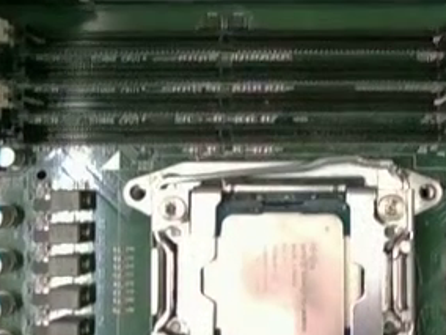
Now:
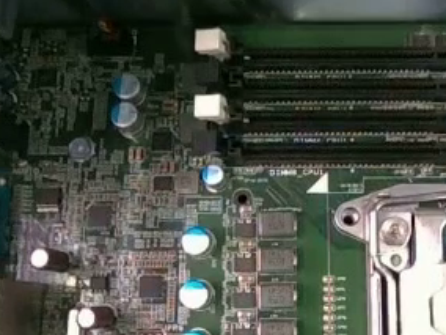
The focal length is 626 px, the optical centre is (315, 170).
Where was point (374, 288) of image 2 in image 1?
[155, 259]
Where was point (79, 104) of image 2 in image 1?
out of view
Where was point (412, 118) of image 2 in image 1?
[199, 100]
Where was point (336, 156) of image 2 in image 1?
[128, 135]
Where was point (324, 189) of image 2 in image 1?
[116, 166]
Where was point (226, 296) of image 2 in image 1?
[27, 264]
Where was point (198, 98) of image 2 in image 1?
out of view
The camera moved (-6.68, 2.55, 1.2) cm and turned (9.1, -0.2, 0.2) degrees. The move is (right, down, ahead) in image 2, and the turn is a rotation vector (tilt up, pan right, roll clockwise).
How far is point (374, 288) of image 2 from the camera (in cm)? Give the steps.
Match in image 1: (155, 259)
Lens distortion: small
Without the rotation = (155, 259) rotated by (-9.1, 0.2, -0.2) degrees = (152, 364)
Parallax in x = 152 - 374 = -222 px
Pixels from centre = 152 - 315 = -163 px
Depth = (focal length * move right - pixels from centre * move ahead) / parallax = (626 * (-6.68) - (-163) * 1.2) / (-222) = (-4181.68 - (-195.6)) / (-222) = -3986.08 / (-222) = 18.0 cm
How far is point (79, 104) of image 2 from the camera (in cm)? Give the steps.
Match in image 1: out of view, so can't triangulate
Estimated depth ≈ 19.3 cm
